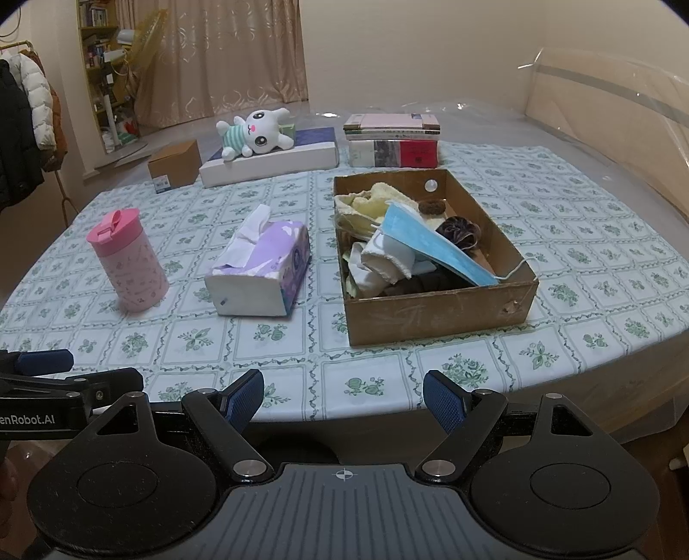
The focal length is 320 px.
- Imagine someone sliding the pink Hello Kitty tumbler over to the blue face mask. Right or left, in the image?
1. left
2. right
- 2
- To get the yellow cloth at (369, 205) over to the pink Hello Kitty tumbler, would it have to go right or left in the image?
1. left
2. right
- 1
- To reach the white cloth at (380, 259), does the pink Hello Kitty tumbler need to go left or right, judging by the image?
1. left
2. right
- 2
- Horizontally in the photo, is the path from the pink Hello Kitty tumbler to the white plush rabbit to the right or to the left?
1. left
2. right
- 2
- Horizontal direction for moving the dark scrunchie to the pink Hello Kitty tumbler? (left/right)
1. right
2. left
- 2
- Is the white plush rabbit farther from or closer to the camera than the blue face mask? State which.
1. farther
2. closer
- 1
- If the gripper fingers can only open to 20 cm, is the purple tissue pack narrow enough to fit between them?
1. No
2. Yes
- 2
- right or left: where does the purple tissue pack have to go to get to the yellow cloth at (369, 205)?
1. left
2. right
- 2
